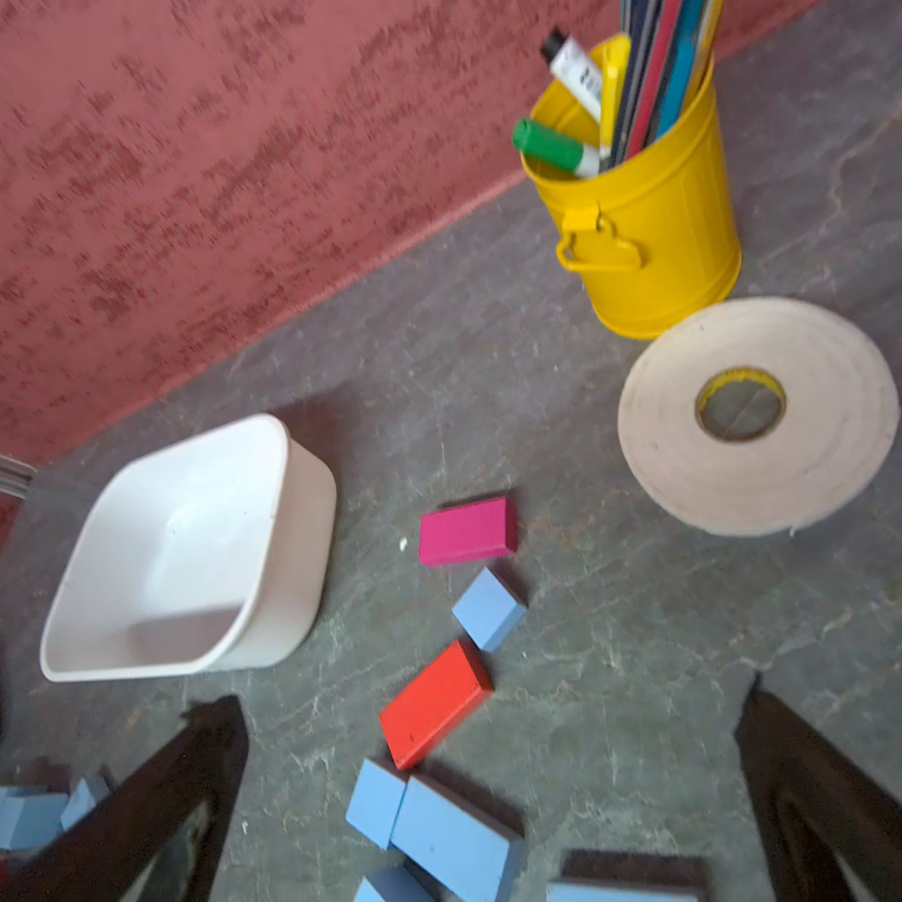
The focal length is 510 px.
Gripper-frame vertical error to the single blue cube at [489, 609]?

Move 4.3 inches down.

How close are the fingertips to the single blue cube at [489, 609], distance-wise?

My estimate: 7.1 inches.

